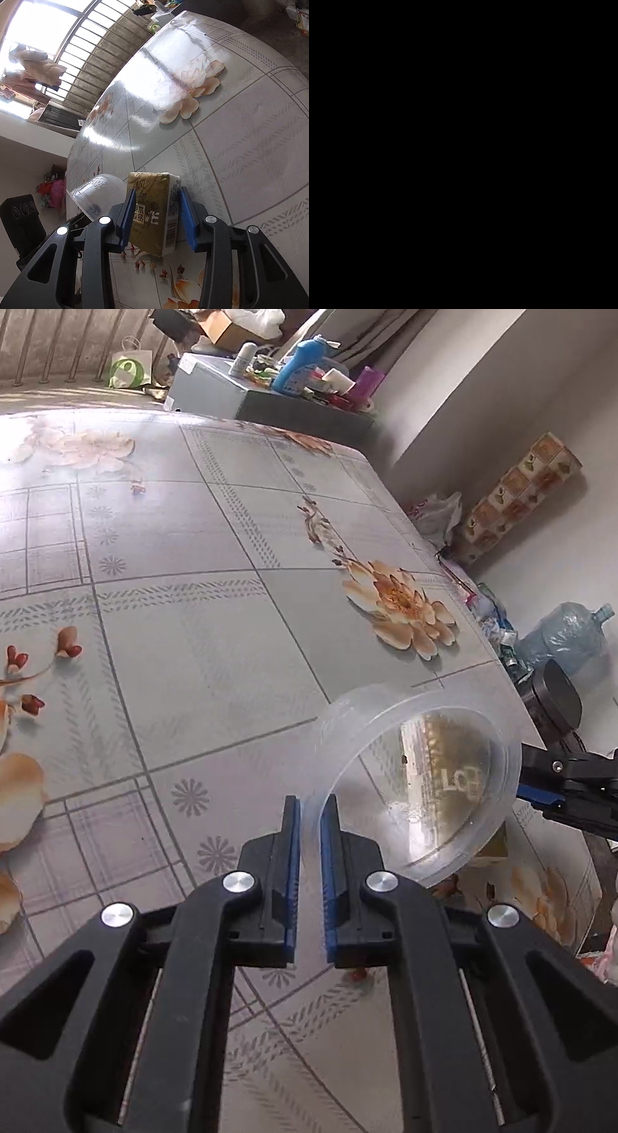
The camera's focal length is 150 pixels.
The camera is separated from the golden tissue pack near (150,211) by 4 in.
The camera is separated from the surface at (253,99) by 4 in.
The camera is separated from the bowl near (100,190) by 6 in.
